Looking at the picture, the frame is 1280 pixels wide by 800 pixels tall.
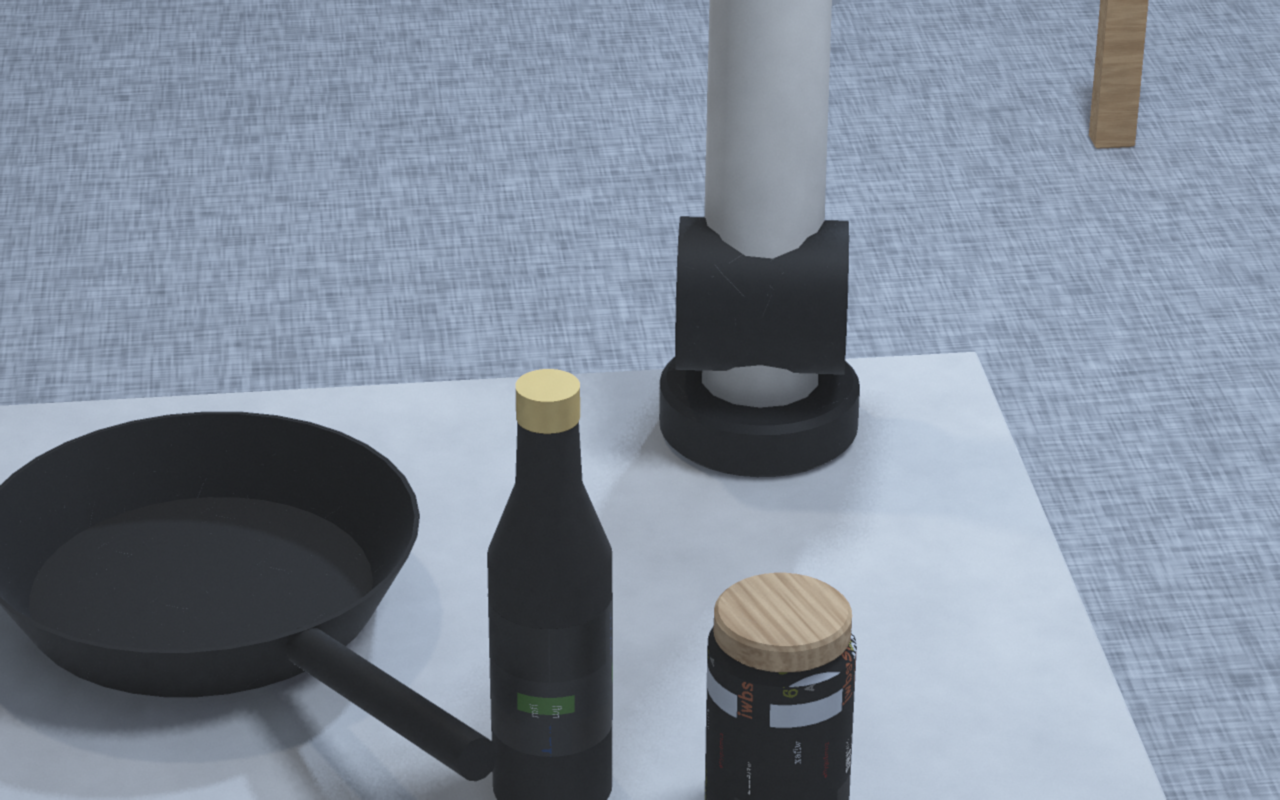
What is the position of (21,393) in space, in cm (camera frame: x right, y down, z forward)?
(-67.9, -0.7, 344.2)

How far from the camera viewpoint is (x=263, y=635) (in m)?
1.672

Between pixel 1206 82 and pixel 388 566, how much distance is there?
2.662 meters

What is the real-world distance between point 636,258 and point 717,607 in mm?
2248

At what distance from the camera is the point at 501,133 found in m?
4.013

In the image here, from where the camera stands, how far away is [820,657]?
146.8 centimetres

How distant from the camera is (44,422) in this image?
6.132ft

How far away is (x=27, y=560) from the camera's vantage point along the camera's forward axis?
1718 mm

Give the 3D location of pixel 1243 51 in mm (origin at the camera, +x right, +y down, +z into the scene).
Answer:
(816, -471, 4243)

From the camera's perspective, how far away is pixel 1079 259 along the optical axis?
372.4 cm

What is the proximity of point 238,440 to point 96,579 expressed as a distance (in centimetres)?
12.5

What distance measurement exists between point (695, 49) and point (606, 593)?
280.6 cm

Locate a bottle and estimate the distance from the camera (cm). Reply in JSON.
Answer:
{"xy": [550, 611], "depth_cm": 147.9}

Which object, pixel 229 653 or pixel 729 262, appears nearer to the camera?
pixel 229 653

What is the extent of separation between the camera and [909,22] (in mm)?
4322

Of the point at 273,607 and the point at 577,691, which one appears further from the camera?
the point at 273,607

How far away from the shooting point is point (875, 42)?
13.989ft

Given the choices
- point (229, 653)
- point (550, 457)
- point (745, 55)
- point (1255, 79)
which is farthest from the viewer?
point (1255, 79)
